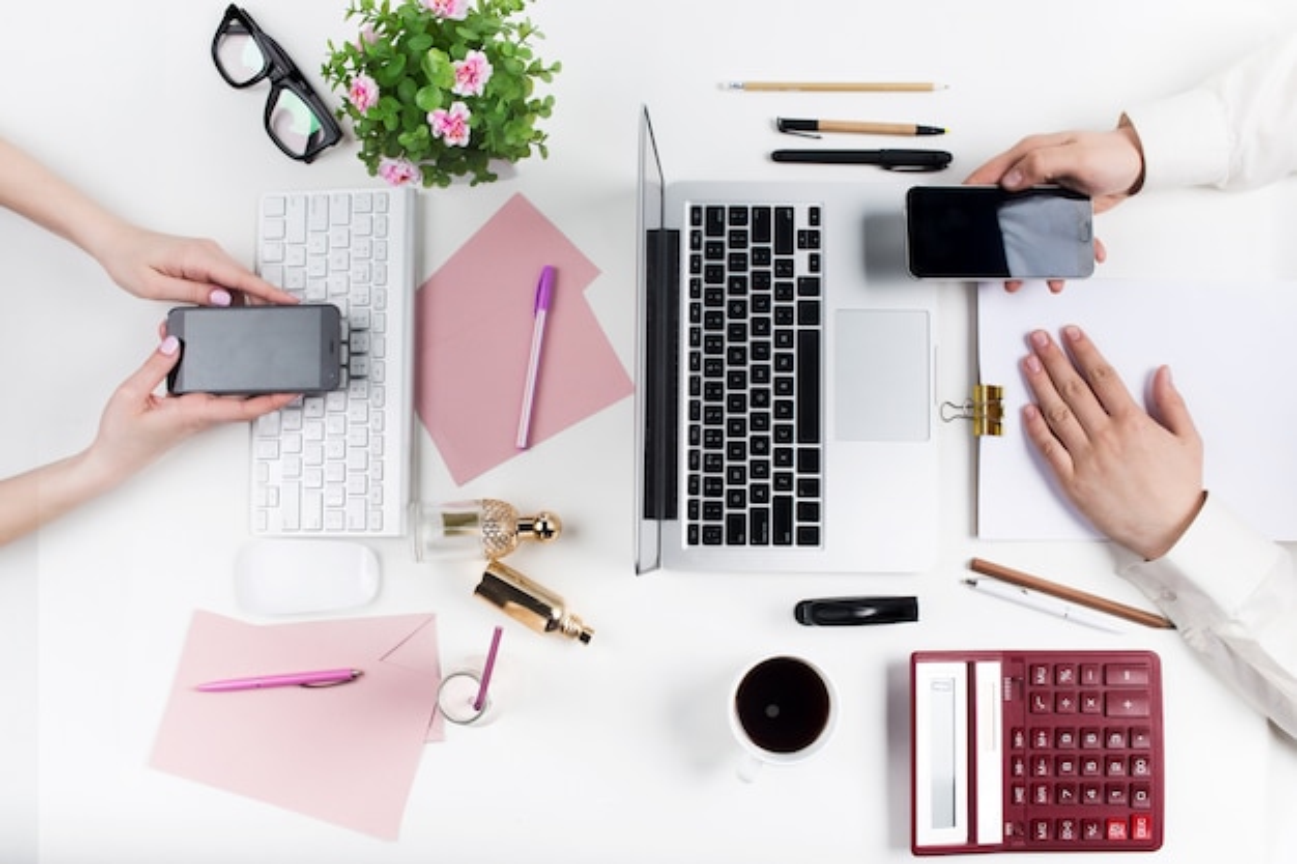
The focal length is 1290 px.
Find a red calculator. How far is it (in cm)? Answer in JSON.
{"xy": [1034, 751], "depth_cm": 101.0}
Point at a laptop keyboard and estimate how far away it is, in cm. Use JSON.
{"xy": [755, 378], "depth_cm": 103.1}
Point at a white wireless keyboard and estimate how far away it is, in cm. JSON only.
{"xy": [376, 392], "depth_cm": 104.2}
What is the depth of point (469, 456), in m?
1.056
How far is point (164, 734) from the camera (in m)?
1.058
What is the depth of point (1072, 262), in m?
0.998
